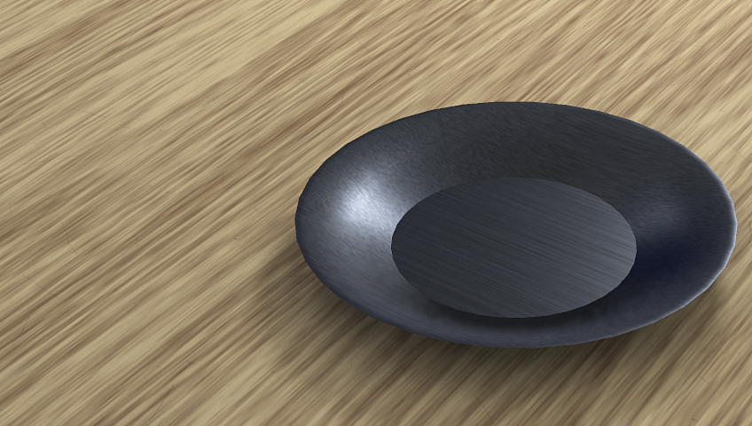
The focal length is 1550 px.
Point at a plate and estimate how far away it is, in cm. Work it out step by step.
Pixel: (515, 224)
Edges: (295, 224), (737, 224)
Apparent size = 737 - 295 = 442 px
Physical size ≈ 17.2 cm
Depth = focal length · physical size / apparent size = 1550 · 17.2 / 442 = 60.3 cm
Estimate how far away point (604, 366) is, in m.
0.563
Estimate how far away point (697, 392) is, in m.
0.549
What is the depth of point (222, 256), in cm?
63.0
